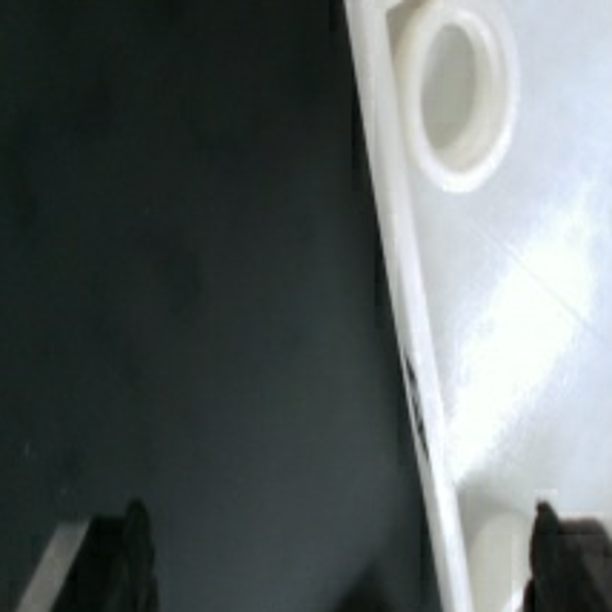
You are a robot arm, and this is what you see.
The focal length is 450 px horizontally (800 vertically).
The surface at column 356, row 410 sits 6.9 in from the camera.
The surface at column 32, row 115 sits 6.1 in from the camera.
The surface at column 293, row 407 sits 6.9 in from the camera.
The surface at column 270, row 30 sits 6.0 in from the camera.
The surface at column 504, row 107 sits 5.2 in from the camera.
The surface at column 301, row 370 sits 6.8 in from the camera.
